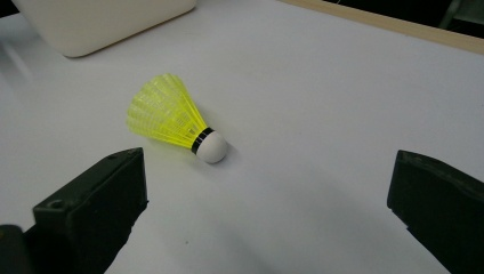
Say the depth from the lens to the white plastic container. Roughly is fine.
324 mm
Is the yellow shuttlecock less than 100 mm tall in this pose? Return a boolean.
true
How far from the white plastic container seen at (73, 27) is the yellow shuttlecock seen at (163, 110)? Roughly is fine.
234 mm
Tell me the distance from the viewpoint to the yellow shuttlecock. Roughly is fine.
202 mm
